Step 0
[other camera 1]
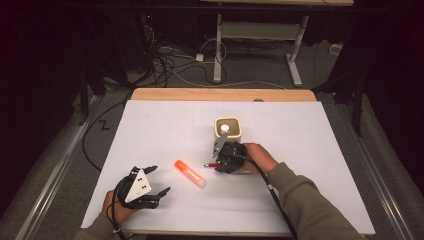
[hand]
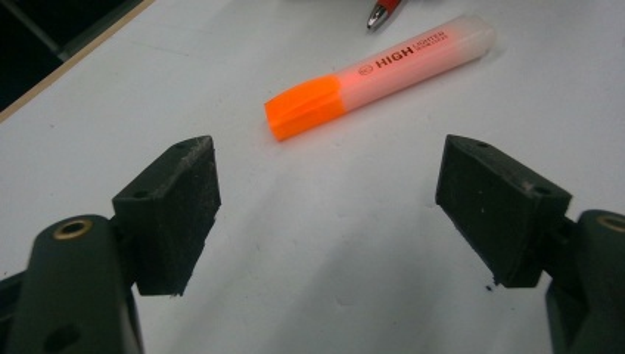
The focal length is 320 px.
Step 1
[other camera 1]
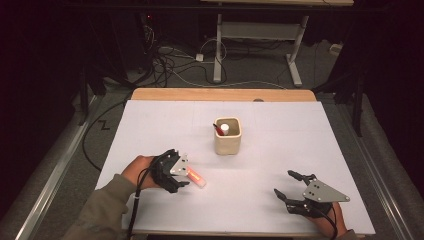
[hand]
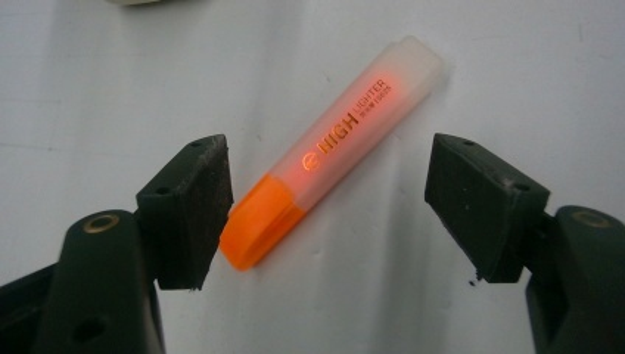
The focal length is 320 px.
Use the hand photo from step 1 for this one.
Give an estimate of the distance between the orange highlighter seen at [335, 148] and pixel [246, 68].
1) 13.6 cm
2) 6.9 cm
2) 6.9 cm
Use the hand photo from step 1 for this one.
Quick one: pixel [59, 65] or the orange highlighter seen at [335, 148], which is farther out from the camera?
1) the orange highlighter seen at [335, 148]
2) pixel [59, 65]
2) pixel [59, 65]
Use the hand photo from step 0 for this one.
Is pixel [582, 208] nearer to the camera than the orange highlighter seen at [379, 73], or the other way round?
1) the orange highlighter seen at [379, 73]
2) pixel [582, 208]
2) pixel [582, 208]
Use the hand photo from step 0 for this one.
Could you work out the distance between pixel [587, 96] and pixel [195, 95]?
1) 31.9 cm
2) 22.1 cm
2) 22.1 cm
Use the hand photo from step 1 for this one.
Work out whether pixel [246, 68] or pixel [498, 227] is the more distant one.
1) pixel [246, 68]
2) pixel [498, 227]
1) pixel [246, 68]
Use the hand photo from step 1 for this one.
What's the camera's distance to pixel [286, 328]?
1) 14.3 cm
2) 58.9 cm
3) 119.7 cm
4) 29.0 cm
1) 14.3 cm
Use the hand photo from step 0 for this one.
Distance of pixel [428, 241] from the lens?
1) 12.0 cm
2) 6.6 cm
1) 12.0 cm
